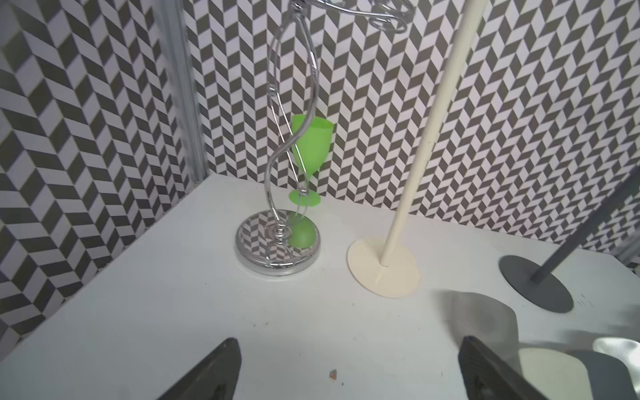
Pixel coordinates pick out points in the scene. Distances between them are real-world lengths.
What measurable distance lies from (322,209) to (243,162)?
0.712 ft

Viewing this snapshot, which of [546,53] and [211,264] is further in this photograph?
[546,53]

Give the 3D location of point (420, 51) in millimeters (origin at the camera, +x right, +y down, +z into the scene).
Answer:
(148, -266, 394)

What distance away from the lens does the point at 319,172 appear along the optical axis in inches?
21.01

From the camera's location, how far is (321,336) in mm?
294

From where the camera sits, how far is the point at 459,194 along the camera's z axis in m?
0.546

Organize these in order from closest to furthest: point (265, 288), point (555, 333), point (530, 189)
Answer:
point (265, 288) < point (555, 333) < point (530, 189)

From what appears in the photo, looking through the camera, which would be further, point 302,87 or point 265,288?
point 302,87

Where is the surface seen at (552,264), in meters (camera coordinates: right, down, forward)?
(0.382, 0.086, 0.397)

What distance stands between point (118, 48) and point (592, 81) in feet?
2.564

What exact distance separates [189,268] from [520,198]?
2.305 feet

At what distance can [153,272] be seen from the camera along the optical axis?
1.015ft

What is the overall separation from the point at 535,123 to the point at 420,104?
23.5cm

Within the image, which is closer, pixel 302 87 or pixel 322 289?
pixel 322 289

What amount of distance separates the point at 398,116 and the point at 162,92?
0.462 meters

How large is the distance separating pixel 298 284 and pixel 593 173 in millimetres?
672

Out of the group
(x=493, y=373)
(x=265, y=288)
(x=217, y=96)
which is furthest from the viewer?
(x=217, y=96)

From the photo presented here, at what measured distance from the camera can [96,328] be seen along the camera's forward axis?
0.250m

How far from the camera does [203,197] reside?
17.41 inches

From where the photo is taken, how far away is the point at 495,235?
0.573 meters

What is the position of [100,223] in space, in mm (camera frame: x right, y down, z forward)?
(-373, 17, 351)

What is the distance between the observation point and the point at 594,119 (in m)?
0.435

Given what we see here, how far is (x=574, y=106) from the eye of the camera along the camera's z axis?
42.6 centimetres
